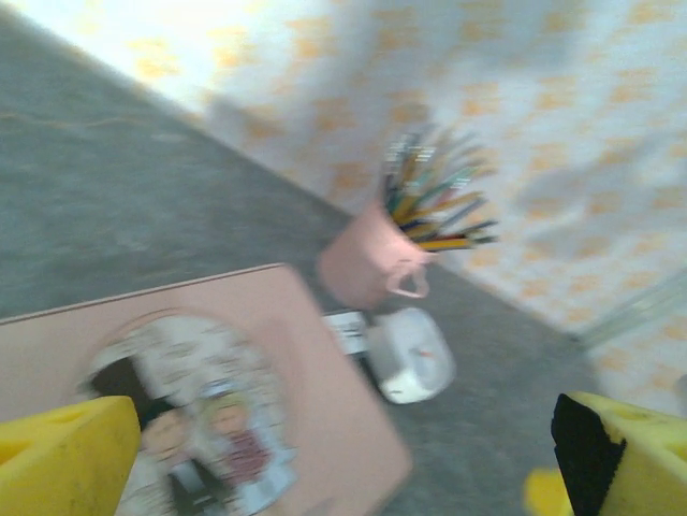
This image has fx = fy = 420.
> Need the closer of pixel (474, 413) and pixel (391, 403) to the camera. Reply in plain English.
Measured from the camera, the closer of pixel (474, 413) and pixel (391, 403) is pixel (391, 403).
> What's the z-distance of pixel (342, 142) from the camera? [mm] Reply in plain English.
Measured from the camera, pixel (342, 142) is 572 millimetres away.
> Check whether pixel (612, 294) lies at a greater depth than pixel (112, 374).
yes
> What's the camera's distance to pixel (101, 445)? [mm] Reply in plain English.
The camera sees pixel (101, 445) at a depth of 83 millimetres.
